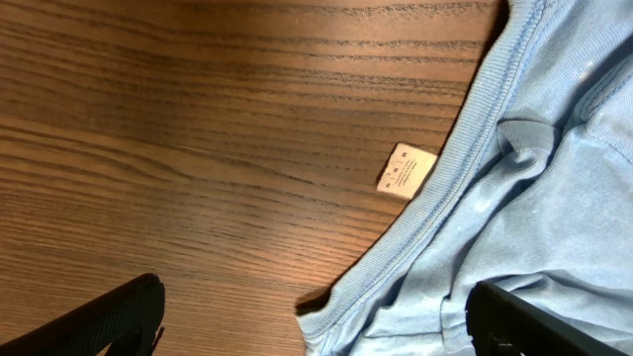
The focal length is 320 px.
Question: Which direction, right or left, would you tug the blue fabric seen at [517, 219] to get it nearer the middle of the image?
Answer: left

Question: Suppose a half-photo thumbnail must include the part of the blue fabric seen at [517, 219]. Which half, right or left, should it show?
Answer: right

